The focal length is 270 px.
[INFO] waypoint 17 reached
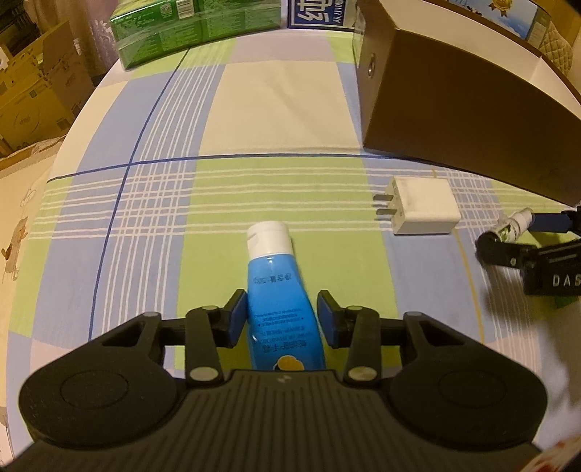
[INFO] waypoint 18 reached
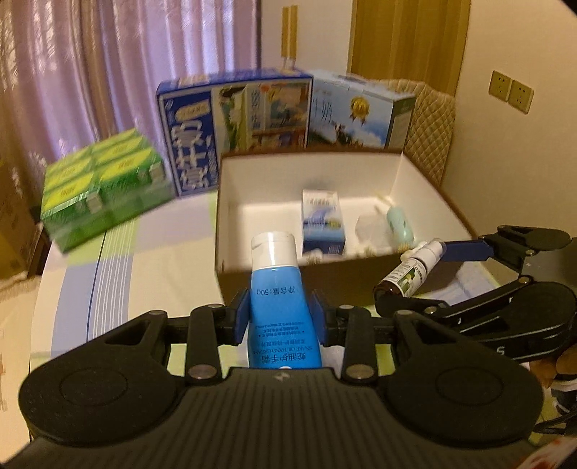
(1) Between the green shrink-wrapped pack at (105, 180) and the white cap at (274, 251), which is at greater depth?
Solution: Ranking the green shrink-wrapped pack at (105, 180) and the white cap at (274, 251) by depth, the farther comes out as the green shrink-wrapped pack.
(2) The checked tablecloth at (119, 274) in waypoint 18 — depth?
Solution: From where the picture was taken, the checked tablecloth at (119, 274) in waypoint 18 is about 379 mm away.
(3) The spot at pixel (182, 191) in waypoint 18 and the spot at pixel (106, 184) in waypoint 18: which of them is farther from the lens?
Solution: Ranking the spot at pixel (182, 191) in waypoint 18 and the spot at pixel (106, 184) in waypoint 18 by depth, the farther comes out as the spot at pixel (182, 191) in waypoint 18.
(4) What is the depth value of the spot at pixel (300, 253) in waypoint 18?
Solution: The picture puts the spot at pixel (300, 253) in waypoint 18 at a depth of 427 mm.
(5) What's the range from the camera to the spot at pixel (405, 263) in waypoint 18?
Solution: The distance between the camera and the spot at pixel (405, 263) in waypoint 18 comes out to 190 mm.
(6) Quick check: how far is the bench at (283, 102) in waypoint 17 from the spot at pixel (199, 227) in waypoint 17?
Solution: The Euclidean distance from the bench at (283, 102) in waypoint 17 to the spot at pixel (199, 227) in waypoint 17 measures 161 mm.
